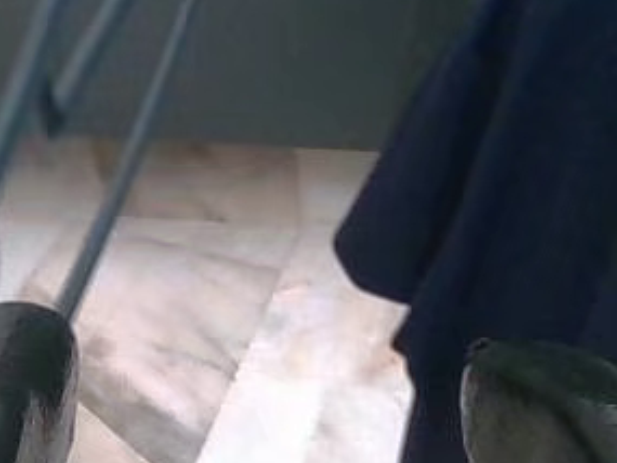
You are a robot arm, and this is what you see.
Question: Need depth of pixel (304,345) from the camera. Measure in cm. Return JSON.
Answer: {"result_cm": 113.4}

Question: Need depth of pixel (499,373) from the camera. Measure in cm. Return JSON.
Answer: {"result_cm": 9.4}

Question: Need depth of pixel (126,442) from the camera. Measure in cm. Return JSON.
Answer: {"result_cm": 99.1}

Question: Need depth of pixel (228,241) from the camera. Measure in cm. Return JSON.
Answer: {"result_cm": 127.3}

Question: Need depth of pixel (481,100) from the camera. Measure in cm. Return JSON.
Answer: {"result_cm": 40.7}

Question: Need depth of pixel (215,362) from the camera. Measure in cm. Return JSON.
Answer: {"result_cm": 109.6}

